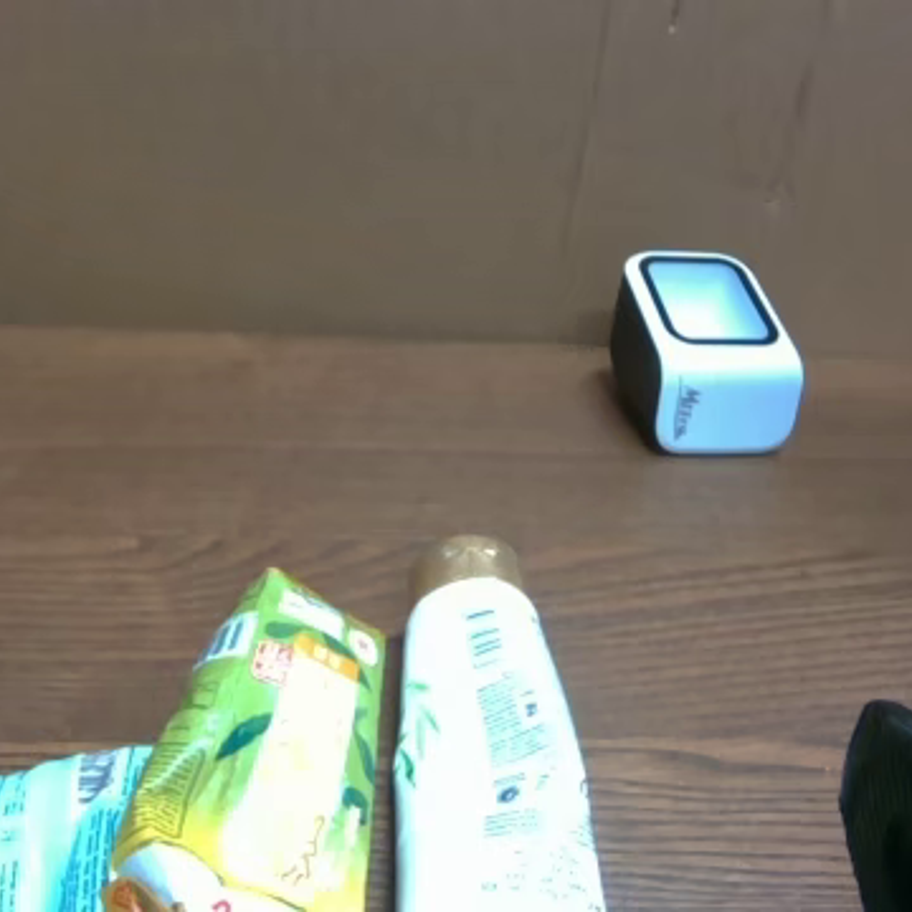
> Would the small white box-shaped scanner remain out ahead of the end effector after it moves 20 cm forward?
Yes
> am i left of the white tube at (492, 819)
Yes
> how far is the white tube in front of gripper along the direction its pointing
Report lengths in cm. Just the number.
9.4
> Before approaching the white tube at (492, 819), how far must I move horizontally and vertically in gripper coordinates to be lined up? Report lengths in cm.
right by 2.8 / down by 12.4
